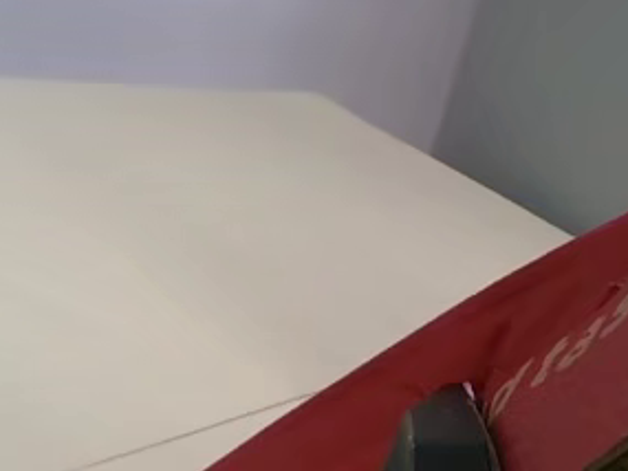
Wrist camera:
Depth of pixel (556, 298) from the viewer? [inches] 4.0 inches
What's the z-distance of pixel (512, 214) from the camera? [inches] 30.4 inches
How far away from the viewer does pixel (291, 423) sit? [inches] 5.0 inches
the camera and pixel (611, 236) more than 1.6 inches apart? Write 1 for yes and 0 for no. 1
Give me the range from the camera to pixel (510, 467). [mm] 73 millimetres
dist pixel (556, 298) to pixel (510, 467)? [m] 0.033 metres
